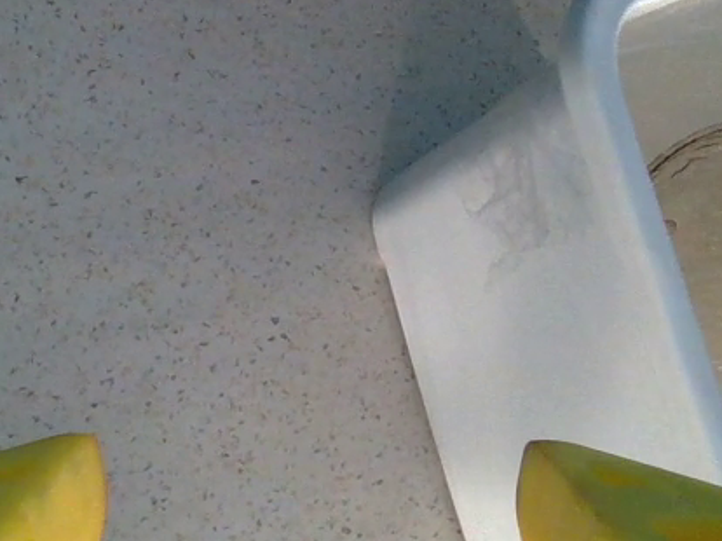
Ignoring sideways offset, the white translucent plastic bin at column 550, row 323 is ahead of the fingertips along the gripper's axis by 132 mm.
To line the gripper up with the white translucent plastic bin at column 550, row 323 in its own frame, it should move 85 mm right and 67 mm down.
